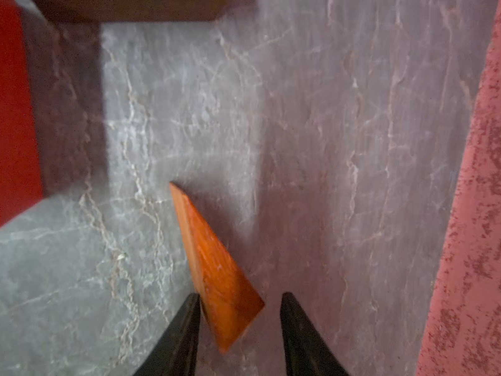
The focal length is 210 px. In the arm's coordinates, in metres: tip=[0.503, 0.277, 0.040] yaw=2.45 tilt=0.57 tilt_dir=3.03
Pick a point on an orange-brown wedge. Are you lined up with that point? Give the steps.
Orange-brown wedge: pixel (231, 302)
Going straight down, the gripper lands at: (218, 278)
Error right in the image ≈ -0.008 m, ignoring height (the point only appears right of the landing spot because of the viewpoint)
Error up in the image ≈ 0.011 m, ignoring height (the point only appears below the landing spot because of the viewpoint)
Image right, in the arm's axes = (cos(yaw), sin(yaw)) = (cos(2.45), sin(2.45)) = (-0.770, 0.638)
Image up, in the arm's axes = (-sin(yaw), cos(yaw)) = (-0.638, -0.770)
Move = error right × image right + error up × image up = -0.008 × (-0.770, 0.638) + 0.011 × (-0.638, -0.770) = (-0.001, -0.014) m
Target = tip + move = (0.503, 0.277) + (-0.001, -0.014) = (0.502, 0.263) m
Length of the move = √((-0.001)² + (-0.014)²) = 0.014 m
Lined up (within 0.02 m)? 0.014 < 0.02, so yes
